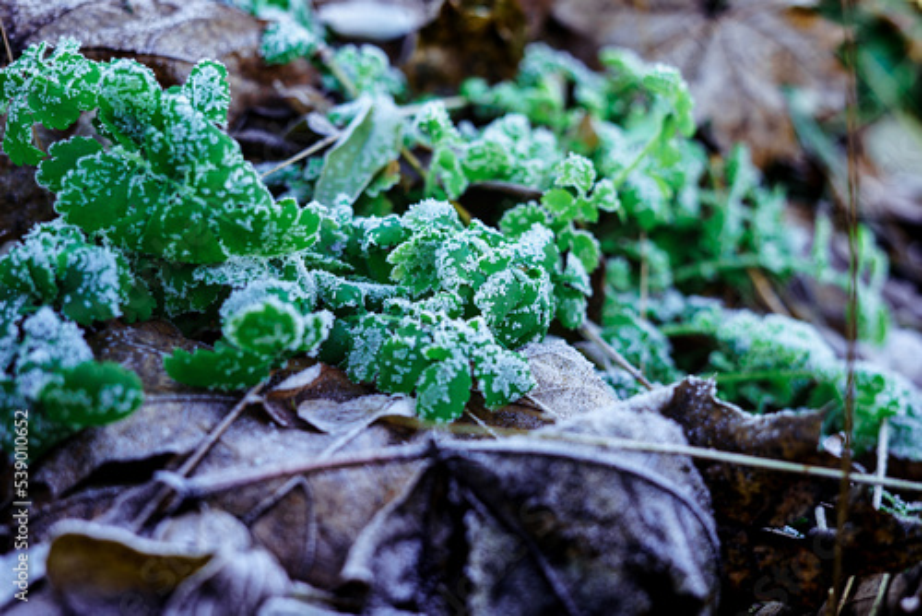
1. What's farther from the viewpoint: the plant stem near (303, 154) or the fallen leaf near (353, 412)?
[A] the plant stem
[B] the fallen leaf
A
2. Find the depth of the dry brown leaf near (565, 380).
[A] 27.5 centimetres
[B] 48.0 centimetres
A
